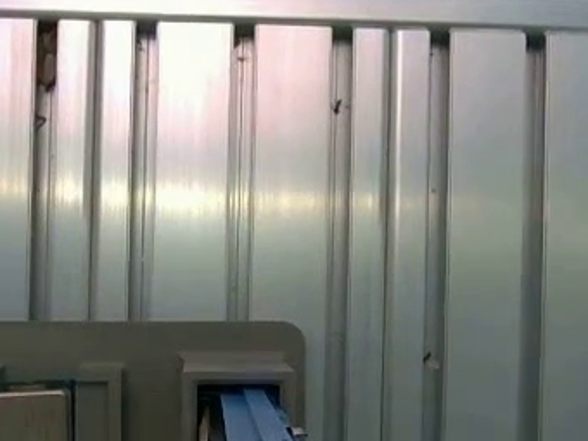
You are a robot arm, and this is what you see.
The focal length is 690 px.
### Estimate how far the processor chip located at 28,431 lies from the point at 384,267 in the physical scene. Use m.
0.154m

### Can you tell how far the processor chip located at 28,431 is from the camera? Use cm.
24.2cm

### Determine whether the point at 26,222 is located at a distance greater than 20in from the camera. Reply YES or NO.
NO

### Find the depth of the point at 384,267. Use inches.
11.2in

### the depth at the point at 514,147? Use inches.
11.6in

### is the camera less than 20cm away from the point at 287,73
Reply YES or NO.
NO

